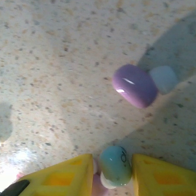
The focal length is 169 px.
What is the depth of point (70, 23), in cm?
9.1
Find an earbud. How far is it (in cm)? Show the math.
Location: (115, 165)
Edges: (113, 146), (117, 186)
Span in pixels = √((117 − 113)² + (186 − 146)²) = 40 px
Physical span ≈ 2.1 cm
Depth = focal length × physical span / span in pixels = 169 × 2.1 / 40 = 8.9 cm
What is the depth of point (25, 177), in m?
0.07
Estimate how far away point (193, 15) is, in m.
0.07
